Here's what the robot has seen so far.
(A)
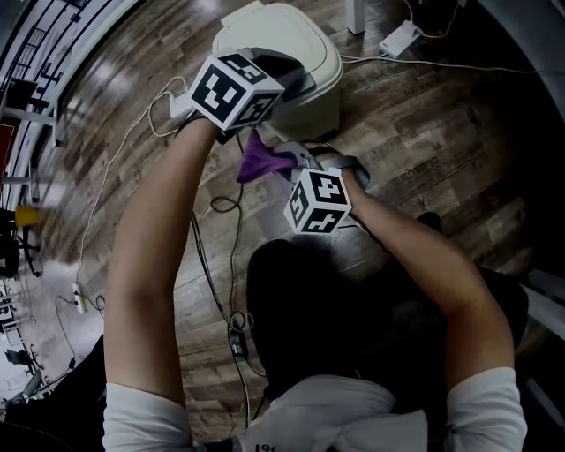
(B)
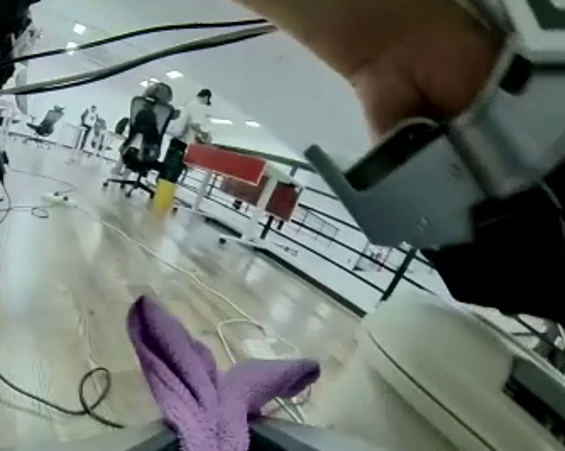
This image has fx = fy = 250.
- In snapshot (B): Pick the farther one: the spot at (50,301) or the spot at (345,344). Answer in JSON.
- {"value": "spot at (345,344)"}
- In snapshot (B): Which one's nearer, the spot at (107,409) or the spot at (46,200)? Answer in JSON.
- {"value": "spot at (107,409)"}
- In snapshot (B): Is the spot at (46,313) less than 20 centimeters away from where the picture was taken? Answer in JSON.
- {"value": false}
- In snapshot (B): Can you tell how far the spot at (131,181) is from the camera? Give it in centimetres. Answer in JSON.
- {"value_cm": 252.8}
